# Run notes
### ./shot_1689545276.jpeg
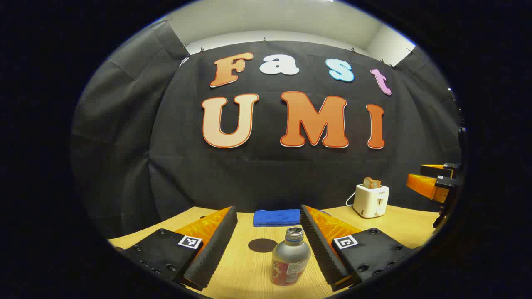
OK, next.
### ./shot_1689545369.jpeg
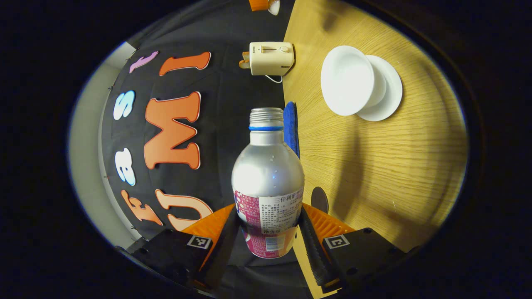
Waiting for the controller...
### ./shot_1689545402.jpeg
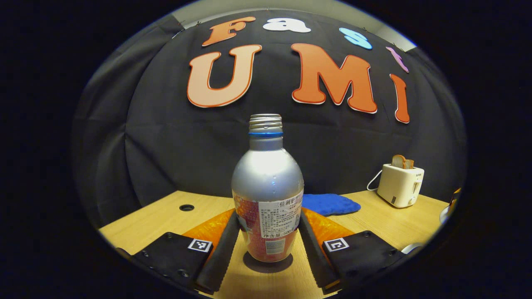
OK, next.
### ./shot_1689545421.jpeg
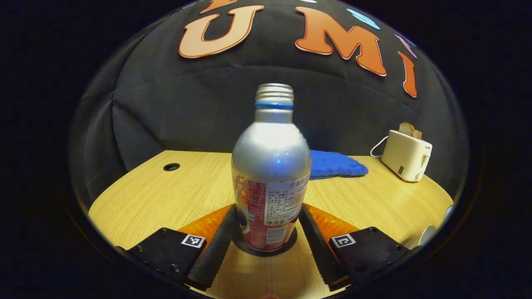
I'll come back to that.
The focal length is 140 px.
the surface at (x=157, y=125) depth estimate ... 15 inches.
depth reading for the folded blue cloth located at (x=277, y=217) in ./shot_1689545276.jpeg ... 19 inches.
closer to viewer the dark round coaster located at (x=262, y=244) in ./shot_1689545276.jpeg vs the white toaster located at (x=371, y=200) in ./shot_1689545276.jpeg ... The dark round coaster.
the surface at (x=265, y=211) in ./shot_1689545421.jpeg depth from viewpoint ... 4 inches.
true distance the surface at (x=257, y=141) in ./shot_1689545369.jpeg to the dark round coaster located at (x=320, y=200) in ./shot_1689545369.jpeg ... 10 inches.
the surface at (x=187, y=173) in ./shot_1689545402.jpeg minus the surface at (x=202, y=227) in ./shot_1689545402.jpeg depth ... 15 inches.
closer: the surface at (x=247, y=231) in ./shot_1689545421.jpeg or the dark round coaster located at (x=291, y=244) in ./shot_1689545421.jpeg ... The surface at (x=247, y=231) in ./shot_1689545421.jpeg.
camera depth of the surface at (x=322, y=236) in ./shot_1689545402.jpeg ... 3 inches.
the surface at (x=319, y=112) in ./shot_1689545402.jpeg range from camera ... 17 inches.
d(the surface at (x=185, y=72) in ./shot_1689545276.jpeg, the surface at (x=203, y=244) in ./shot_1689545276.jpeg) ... 38 inches.
